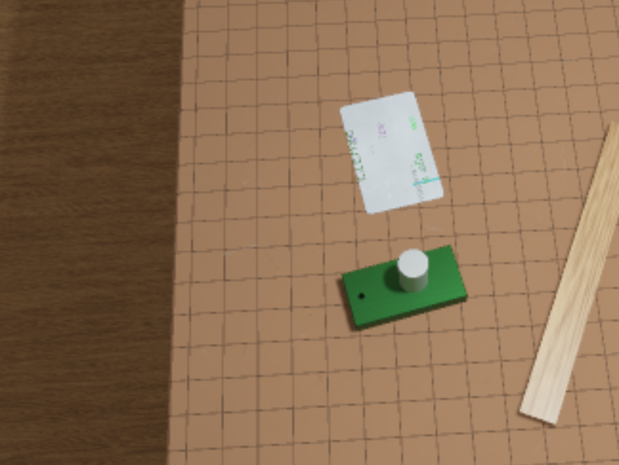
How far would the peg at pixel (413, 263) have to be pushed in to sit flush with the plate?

2.8 centimetres

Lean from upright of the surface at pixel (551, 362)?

90°

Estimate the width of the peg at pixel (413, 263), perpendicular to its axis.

1.9 centimetres

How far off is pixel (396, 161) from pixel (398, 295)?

10.2 centimetres

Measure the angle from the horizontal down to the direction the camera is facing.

66°

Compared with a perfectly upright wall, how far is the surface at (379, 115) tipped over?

90°

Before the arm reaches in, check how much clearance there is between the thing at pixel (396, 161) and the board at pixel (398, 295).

3.9 centimetres

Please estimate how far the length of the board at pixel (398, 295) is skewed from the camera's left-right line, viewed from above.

14°

